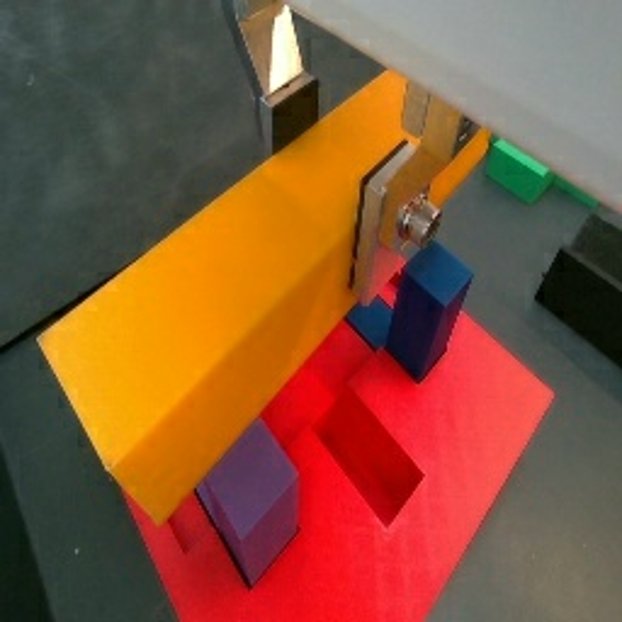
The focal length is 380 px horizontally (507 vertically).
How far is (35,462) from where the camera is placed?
268 millimetres

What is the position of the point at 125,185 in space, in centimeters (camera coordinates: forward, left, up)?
(35.8, 16.9, 9.1)

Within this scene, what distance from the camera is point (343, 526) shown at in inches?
7.93

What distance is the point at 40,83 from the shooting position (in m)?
0.324

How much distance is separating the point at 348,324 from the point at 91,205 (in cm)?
24.8

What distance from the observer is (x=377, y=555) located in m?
0.195

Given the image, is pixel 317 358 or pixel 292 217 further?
pixel 317 358

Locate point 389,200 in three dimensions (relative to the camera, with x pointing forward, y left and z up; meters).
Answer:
(0.107, -0.024, 0.024)

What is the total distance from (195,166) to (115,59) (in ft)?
0.326

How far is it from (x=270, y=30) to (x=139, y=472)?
0.104 m

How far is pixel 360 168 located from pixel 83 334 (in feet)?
0.306

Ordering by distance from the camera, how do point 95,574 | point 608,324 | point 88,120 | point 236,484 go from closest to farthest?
point 236,484 < point 95,574 < point 608,324 < point 88,120

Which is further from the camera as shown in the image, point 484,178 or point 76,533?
point 484,178

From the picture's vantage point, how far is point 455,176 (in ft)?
0.580

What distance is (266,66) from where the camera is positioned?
123 millimetres

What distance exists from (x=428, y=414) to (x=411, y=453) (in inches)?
0.94

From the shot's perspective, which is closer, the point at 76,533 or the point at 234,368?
the point at 234,368

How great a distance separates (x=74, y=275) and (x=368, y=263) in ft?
1.029

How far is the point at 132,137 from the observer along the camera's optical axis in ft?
1.183

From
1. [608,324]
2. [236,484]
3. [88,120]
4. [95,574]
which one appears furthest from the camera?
[88,120]

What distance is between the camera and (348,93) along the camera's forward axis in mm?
491

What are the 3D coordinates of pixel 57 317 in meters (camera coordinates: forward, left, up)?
(0.334, 0.218, -0.002)

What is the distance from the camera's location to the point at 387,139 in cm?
14.0
